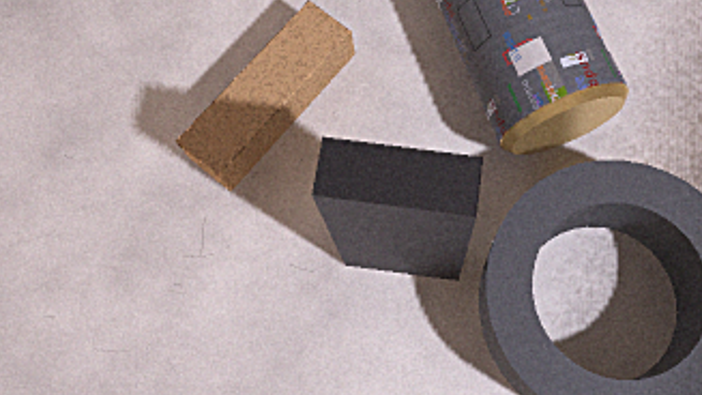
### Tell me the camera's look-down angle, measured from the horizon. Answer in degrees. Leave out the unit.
74

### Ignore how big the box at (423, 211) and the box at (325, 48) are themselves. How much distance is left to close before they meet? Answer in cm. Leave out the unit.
5.9

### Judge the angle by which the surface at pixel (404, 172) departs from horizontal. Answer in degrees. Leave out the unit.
0

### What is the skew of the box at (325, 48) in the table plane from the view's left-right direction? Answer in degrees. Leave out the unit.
50

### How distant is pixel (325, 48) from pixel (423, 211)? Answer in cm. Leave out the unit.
15.8

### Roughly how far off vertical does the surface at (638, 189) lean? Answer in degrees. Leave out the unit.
90

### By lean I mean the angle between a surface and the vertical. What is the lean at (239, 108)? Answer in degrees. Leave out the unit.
90

